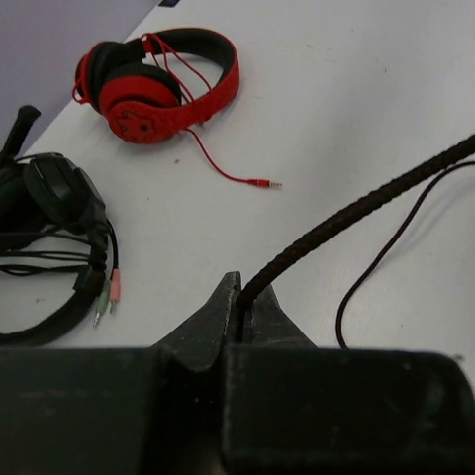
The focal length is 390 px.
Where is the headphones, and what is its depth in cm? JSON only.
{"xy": [139, 96], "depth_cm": 40.5}
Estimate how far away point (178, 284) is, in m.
0.370
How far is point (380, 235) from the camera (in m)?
0.355
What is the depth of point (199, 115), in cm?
43.7
